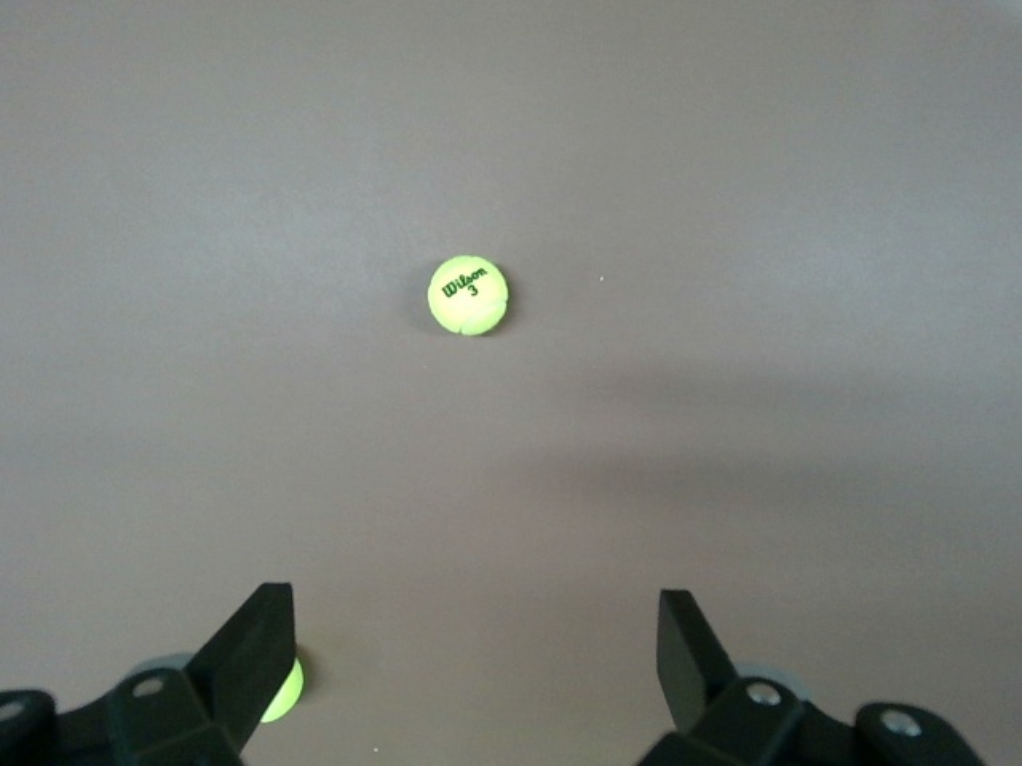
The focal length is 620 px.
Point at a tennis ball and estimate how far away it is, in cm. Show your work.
Location: (467, 294)
Edges: (428, 295), (508, 295)
Span in the image = 508 − 428 = 80 px
Real span ≈ 6.8 cm
Depth = focal length × real span / span in the image = 620 × 6.8 / 80 = 52.7 cm
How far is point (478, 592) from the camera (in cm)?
61.1
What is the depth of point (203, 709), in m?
0.109
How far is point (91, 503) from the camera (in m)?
0.599
